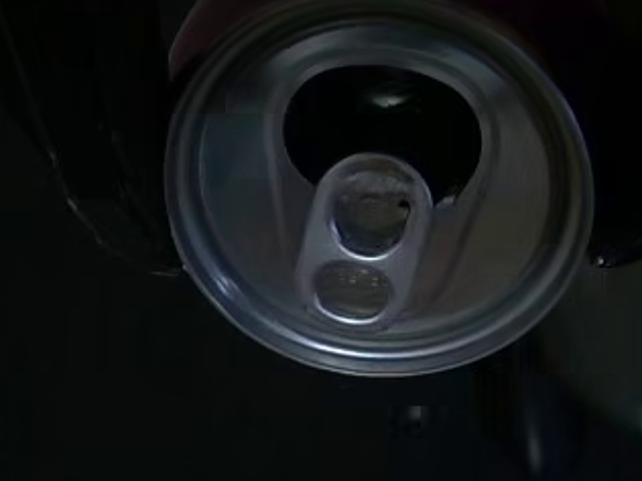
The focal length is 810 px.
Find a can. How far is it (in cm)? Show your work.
Pixel: (378, 183)
Edge pixels: (177, 104), (577, 120)
Apparent span = √((577 − 177)² + (120 − 104)²) = 400 px
Real span ≈ 4.0 cm
Distance from the camera = focal length × real span ÷ apparent span = 810 × 4.0 ÷ 400 = 8.1 cm
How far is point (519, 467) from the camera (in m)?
0.637
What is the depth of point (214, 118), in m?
0.084
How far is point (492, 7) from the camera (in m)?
0.075
